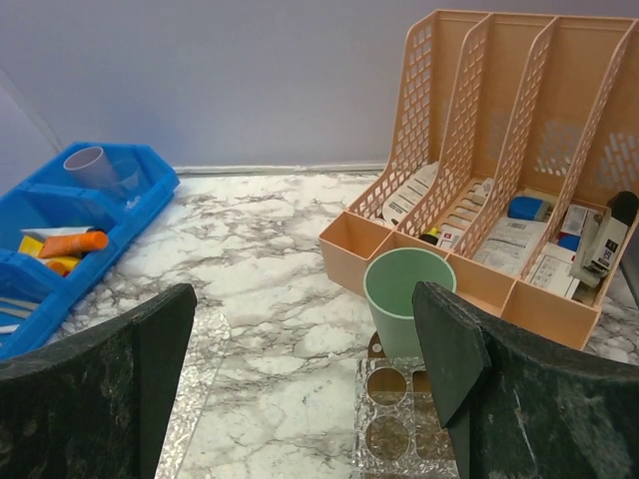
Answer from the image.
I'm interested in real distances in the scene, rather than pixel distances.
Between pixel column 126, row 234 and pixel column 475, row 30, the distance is 63.4 centimeters.
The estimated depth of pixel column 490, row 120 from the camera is 60.6 centimeters.
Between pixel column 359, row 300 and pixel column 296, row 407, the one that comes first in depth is pixel column 296, row 407.
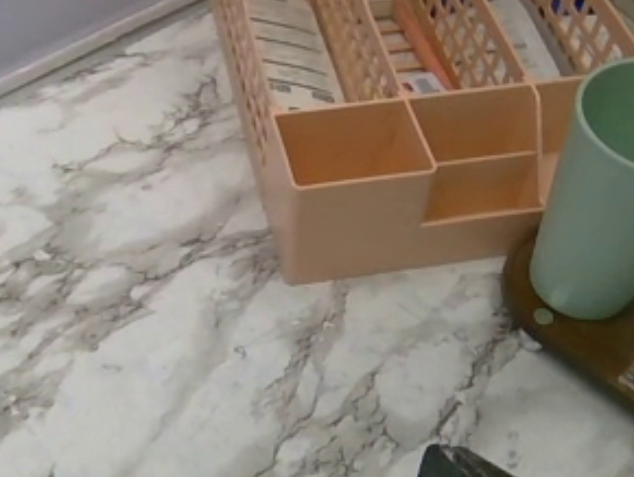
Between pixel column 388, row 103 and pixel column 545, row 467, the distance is 23.1 centimeters.
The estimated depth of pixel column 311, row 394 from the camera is 50.1 centimeters.
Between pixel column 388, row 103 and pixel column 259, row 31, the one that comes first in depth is pixel column 388, row 103.
